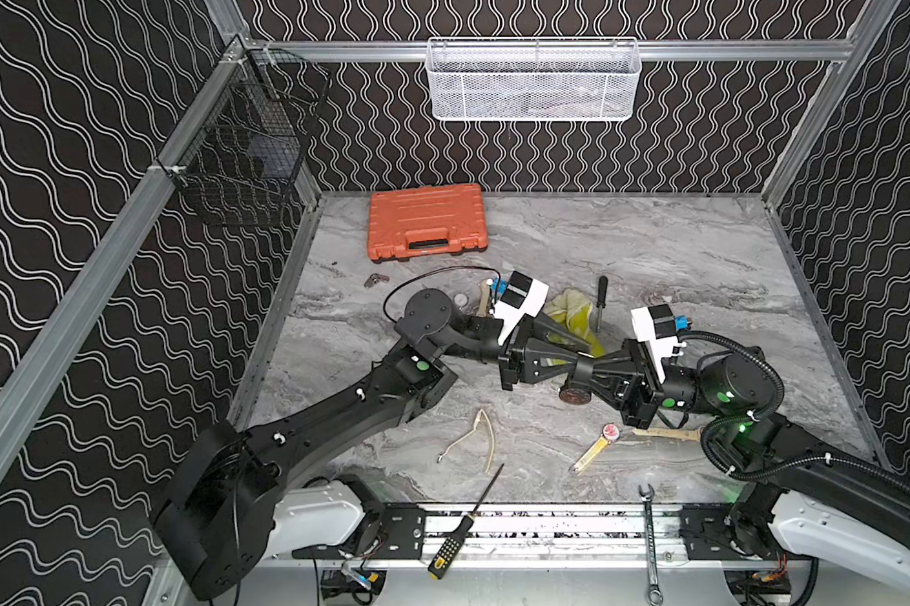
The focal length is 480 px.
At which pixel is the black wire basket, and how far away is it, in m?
(238, 157), 0.960 m
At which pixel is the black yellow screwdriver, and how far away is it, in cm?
(447, 554), 72.2 cm
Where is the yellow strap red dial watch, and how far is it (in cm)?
(610, 432), 85.7 cm
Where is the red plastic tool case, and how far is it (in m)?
(449, 220), 1.127 m
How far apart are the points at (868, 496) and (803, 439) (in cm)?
8.0
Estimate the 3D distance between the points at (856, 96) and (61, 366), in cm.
133.8
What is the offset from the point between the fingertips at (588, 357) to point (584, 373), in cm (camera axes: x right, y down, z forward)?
-0.7, 1.5, -2.0
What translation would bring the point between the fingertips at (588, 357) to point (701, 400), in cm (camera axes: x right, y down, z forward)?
14.2, 5.4, 0.3
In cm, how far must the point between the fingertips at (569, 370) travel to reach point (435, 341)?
17.2
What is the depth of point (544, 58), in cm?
94.3
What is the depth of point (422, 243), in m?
1.099
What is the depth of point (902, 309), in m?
0.827
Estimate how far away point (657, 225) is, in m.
1.177
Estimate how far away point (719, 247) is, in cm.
114.0
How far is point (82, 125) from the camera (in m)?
0.605
